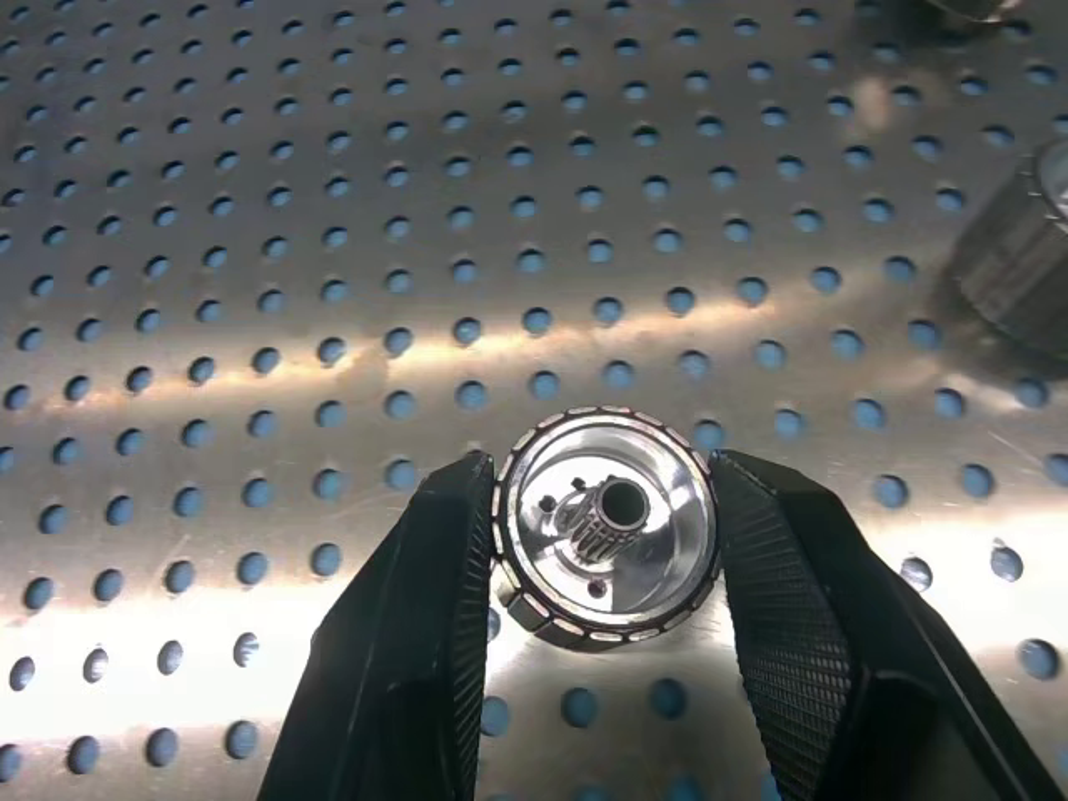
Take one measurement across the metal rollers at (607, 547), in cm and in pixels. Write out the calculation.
Real span ≈ 3.8 cm
Endpoints: (587, 407), (622, 643)
Span in the image = √((622 − 587)² + (643 − 407)²) = 239 px
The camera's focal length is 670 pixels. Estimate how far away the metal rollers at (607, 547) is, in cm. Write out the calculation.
Distance from the camera = focal length × real span / span in the image = 670 × 3.8 / 239 = 10.7 cm
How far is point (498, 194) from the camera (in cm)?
18.0
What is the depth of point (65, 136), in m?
0.21
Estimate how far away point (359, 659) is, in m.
0.06
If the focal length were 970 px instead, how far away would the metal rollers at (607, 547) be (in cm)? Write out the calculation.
Distance from the camera = focal length × real span / span in the image = 970 × 3.8 / 239 = 15.4 cm
